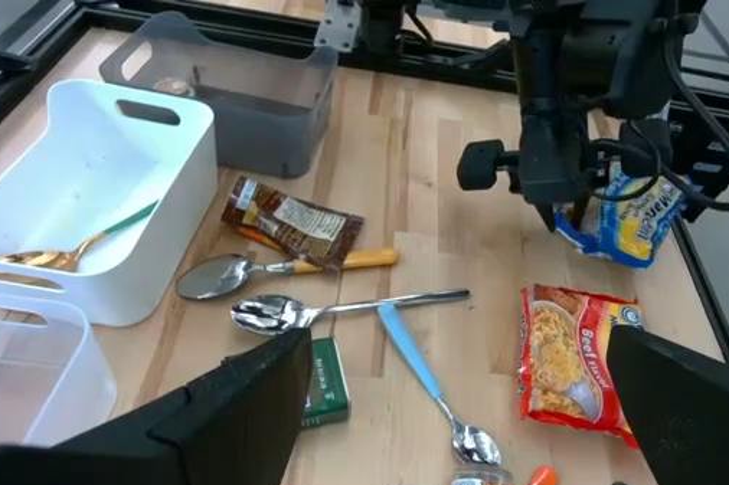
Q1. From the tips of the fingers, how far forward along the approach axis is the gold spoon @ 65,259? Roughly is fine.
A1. Estimated 26cm.

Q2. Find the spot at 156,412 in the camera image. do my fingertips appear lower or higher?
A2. In the camera image, the fingertips appear higher than the spot at 156,412.

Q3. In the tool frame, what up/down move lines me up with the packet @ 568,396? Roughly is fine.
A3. For the arm to point straight at the packet @ 568,396, its up/down shift in the end effector's frame is 16cm down.

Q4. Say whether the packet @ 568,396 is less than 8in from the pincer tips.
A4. No.

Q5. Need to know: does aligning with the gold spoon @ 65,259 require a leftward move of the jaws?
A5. Yes.

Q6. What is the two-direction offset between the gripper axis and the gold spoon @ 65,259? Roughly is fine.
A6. Move the gripper 30cm to the left and 7cm down.

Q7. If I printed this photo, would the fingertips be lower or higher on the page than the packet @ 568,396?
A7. In the photo, the fingertips appear higher than the packet @ 568,396.

